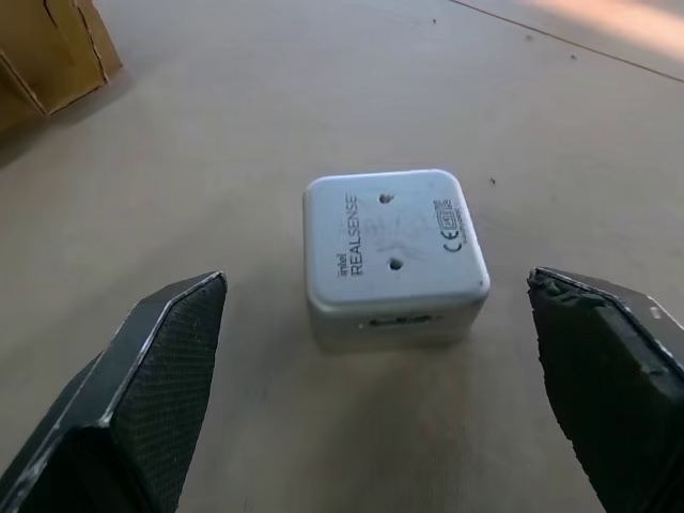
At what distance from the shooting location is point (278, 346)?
10.4 centimetres

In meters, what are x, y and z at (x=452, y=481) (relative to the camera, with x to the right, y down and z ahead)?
(0.024, 0.046, 0.085)

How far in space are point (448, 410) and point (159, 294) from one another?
66mm

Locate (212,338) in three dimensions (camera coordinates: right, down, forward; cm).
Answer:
(-2.8, 1.8, 9.3)

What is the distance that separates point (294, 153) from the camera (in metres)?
0.145

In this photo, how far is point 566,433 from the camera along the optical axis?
7.6 centimetres

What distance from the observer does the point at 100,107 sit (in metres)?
0.161

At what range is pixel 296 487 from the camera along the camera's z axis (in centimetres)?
8.5

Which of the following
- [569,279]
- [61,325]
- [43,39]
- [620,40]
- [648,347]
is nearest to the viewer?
[648,347]

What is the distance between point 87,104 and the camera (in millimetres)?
163

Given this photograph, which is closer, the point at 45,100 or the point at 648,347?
the point at 648,347

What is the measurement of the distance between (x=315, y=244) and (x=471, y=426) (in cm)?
5.3

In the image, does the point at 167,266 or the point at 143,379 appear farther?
the point at 167,266

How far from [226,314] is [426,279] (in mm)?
52

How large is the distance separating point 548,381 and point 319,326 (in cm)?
5.1

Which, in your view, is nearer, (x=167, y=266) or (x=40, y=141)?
(x=167, y=266)

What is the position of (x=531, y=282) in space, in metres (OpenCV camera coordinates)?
(0.043, 0.006, 0.092)

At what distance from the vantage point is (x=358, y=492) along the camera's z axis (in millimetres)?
85

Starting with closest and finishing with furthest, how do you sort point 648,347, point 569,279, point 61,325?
point 648,347 → point 569,279 → point 61,325

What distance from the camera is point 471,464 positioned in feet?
0.283

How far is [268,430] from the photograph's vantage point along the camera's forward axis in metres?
0.092

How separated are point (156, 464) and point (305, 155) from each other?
0.106 m

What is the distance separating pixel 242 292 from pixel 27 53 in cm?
10.9
